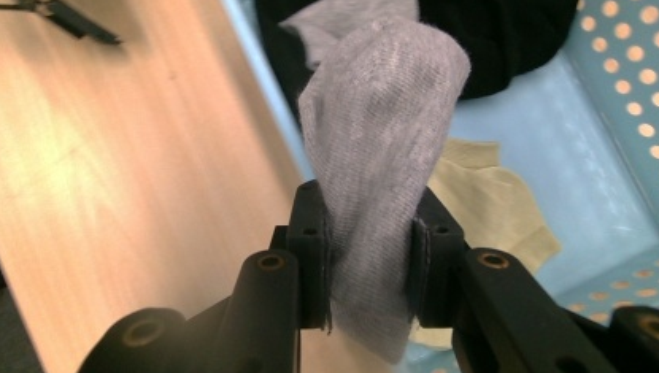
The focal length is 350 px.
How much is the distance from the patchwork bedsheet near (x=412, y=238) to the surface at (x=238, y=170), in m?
no patchwork bedsheet in view

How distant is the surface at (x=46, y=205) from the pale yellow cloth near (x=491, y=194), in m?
0.283 m

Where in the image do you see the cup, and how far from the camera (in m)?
can't see any cup

